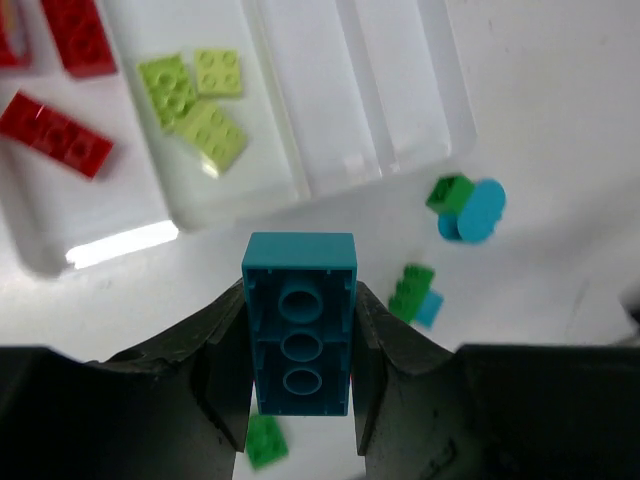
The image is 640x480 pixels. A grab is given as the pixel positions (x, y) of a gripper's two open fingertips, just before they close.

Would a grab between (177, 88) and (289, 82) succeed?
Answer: No

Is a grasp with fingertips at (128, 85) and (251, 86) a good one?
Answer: Yes

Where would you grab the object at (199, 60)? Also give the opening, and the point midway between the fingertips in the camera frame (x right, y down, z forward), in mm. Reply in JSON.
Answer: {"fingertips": [[138, 121], [256, 107]], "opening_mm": 87, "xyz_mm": [-90, -97, 293]}

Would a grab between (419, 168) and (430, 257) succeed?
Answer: No

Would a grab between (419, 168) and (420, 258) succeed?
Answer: No

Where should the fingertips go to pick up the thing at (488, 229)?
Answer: [[457, 167], [461, 253]]

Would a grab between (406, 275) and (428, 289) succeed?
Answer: No

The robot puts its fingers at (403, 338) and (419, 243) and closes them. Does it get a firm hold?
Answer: Yes

